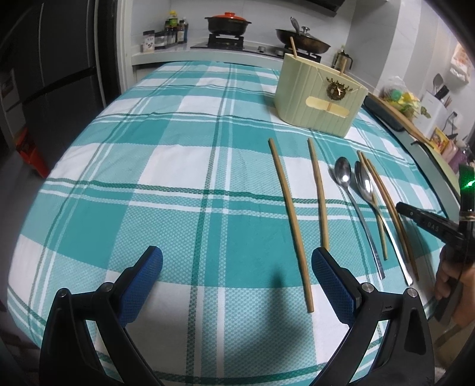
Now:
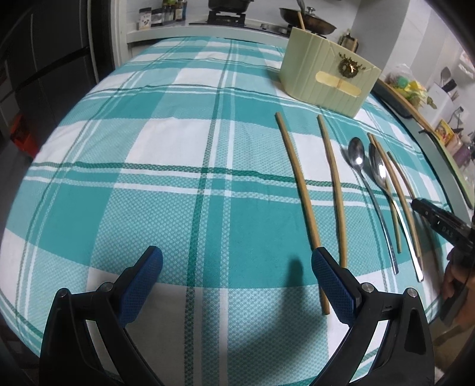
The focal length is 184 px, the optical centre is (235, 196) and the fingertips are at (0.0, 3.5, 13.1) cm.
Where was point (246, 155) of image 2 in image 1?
[241, 179]
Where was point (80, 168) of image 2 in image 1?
[97, 186]
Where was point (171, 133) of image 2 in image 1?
[176, 159]
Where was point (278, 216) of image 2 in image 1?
[267, 229]
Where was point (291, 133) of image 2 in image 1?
[282, 157]
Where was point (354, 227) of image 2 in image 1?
[337, 238]
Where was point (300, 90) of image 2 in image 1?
[292, 115]
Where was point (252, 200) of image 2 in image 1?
[246, 217]
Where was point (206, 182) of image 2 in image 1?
[207, 202]
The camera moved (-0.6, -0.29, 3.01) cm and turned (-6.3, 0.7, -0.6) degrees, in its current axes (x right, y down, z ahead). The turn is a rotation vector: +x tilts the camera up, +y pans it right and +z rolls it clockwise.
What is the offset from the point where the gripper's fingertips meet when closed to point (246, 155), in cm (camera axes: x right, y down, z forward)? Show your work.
Match in image 1: (241, 179)
Lens distortion: small
Without the rotation = (241, 179) rotated by (6.3, -0.7, 0.6) degrees = (239, 158)
Disparity in x = 239 - 246 = -7 px, too small to triangulate
Estimated depth ≈ 17.4 cm
Right of the camera = (x - centre x) · depth / focal length = (246 - 235) · 17.4 / 184 = 1.0 cm
Down from the camera = (y - centre y) · depth / focal length = (155 - 196) · 17.4 / 184 = -3.9 cm
Offset = (right, down, depth) - fingertips = (1.0, -3.9, 17.4) - (0.0, 3.5, 13.1) = (1.0, -7.4, 4.3) cm
Between the fingers? no
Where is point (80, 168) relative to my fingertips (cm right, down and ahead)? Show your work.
Match in image 1: (97, 186)
Lens distortion: too large to triangulate
Estimated depth ≈ 13.7 cm
Right of the camera ≈ -16.0 cm
Down from the camera ≈ -2.9 cm
Offset = (right, down, depth) - fingertips = (-16.0, -2.9, 13.7) - (0.0, 3.5, 13.1) = (-16.0, -6.4, 0.6) cm
Between the fingers? no
